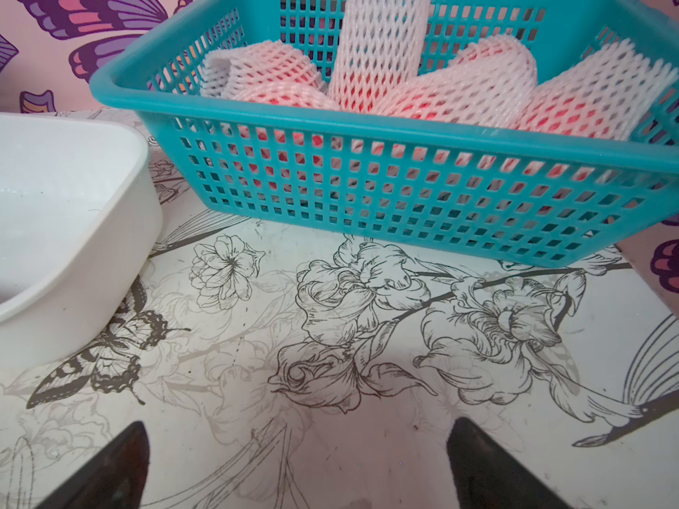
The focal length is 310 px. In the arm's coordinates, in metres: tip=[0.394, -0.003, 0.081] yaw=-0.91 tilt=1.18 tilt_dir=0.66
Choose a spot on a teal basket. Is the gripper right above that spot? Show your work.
Teal basket: pixel (411, 196)
Where the gripper would land: (301, 480)
Error right in the image ~ 0.068 m
Error up in the image ~ 0.125 m
Image right, in the arm's axes = (cos(yaw), sin(yaw)) = (cos(-0.91), sin(-0.91)) = (0.614, -0.790)
Image up, in the arm's axes = (-sin(yaw), cos(yaw)) = (0.790, 0.614)
Move = error right * image right + error up * image up = 0.068 * (0.614, -0.790) + 0.125 * (0.790, 0.614) = (0.141, 0.023) m
Goal = tip + move = (0.394, -0.003) + (0.141, 0.023) = (0.535, 0.020) m
Distance to move = sqrt(0.141**2 + 0.023**2) = 0.143 m
Lined up (within 0.02 m)? 0.143 >= 0.02, so no
